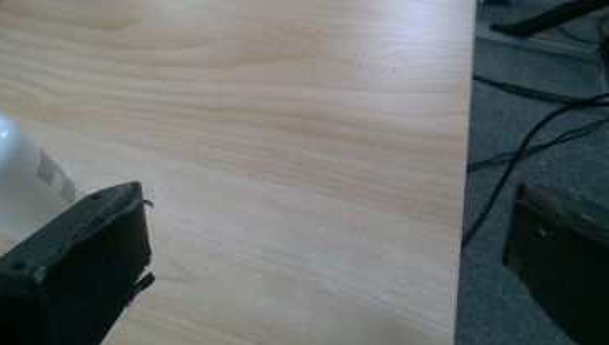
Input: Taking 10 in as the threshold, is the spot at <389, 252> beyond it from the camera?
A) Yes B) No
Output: B
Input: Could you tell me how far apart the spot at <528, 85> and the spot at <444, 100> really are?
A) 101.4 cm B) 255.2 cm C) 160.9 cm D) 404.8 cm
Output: A
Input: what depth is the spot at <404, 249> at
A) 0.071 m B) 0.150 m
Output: B
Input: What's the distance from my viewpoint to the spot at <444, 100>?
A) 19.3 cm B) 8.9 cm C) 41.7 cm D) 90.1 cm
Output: A
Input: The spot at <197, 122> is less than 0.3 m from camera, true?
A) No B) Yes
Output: B
